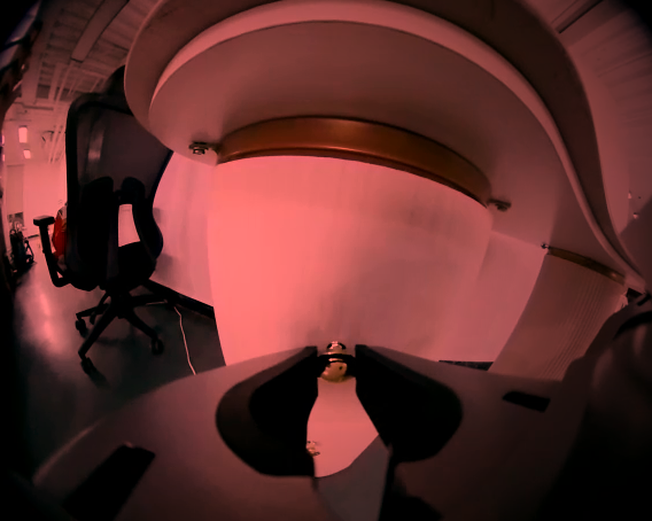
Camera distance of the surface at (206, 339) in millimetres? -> Close to 750 mm.
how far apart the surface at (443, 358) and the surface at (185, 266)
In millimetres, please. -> Somewhere around 1395 mm.
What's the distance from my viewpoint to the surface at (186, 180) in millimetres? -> Maybe 690 mm.
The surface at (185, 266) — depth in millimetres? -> 821 mm.
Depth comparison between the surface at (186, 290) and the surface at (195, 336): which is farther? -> It's the surface at (186, 290).
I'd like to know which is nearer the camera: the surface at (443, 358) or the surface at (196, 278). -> The surface at (443, 358) is the nearer one.
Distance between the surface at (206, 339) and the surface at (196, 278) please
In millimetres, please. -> Roughly 326 mm in a straight line.
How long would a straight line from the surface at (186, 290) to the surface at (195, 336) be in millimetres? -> 290 mm or so.
